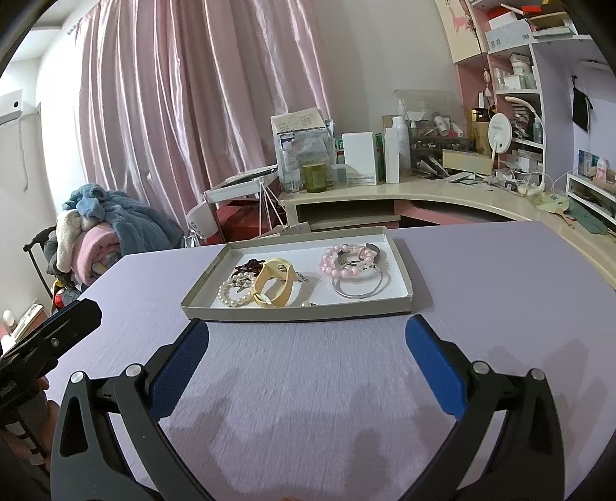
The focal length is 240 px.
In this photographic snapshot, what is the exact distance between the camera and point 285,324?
270 mm

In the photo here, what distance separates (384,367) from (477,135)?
1098 mm

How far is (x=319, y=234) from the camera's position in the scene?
0.41 meters

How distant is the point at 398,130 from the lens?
83.6cm

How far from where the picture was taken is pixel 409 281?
25.9cm

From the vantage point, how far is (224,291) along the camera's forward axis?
342 millimetres

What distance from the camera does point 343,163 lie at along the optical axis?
2.564 feet

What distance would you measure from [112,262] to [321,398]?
107.8 cm

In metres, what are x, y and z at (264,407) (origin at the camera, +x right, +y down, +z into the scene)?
(-0.039, 0.140, 0.176)

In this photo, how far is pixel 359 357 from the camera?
211mm

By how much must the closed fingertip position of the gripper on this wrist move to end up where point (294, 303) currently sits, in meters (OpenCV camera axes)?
(-0.017, 0.031, 0.170)

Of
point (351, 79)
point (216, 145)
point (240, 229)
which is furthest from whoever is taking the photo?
point (216, 145)

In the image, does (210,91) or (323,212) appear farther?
(210,91)

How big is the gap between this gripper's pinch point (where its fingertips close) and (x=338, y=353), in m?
0.12

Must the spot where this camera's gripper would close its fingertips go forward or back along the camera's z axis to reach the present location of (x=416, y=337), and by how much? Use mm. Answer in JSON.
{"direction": "back", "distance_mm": 33}

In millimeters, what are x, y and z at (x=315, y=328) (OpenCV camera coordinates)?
(9, 88, 256)

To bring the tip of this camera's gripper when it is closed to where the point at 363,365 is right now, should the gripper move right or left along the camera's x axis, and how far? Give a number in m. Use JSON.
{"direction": "right", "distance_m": 0.052}

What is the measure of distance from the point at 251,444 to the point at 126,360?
0.22m

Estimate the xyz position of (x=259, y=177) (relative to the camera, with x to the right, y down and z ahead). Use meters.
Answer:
(-0.162, -0.247, 0.763)

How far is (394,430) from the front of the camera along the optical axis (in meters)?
0.14

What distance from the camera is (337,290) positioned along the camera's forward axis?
0.30m

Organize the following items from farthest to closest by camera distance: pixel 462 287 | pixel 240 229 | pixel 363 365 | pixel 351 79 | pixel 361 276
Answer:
pixel 351 79, pixel 240 229, pixel 361 276, pixel 462 287, pixel 363 365

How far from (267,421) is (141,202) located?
1.45m

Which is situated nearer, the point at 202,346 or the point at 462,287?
the point at 202,346

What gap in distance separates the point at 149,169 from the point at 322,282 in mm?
1277

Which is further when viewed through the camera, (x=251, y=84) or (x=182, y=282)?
(x=251, y=84)

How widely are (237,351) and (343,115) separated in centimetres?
105.0
